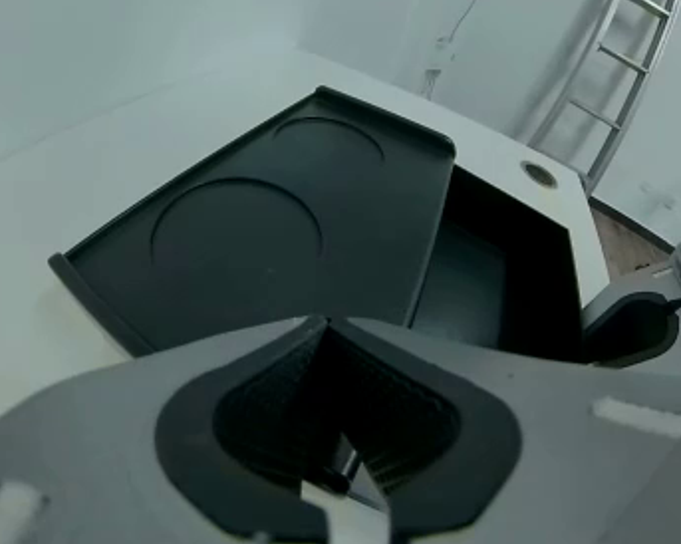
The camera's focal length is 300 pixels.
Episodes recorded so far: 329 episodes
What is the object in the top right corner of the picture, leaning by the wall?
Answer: It is a metal ladder.
Let me know the depth of pixel column 519, row 6.
Answer: 113.0 centimeters.
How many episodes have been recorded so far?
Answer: So far, 329 episodes have been recorded.
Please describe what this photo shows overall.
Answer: A gripper with dark, padded-looking fingers is seen close up at the bottom, in front of a white surface. On the surface is a dark panel with two round outlines, next to a dark, box-like opening. Behind it are pale walls, a ladder and a bit of wood-look floor.
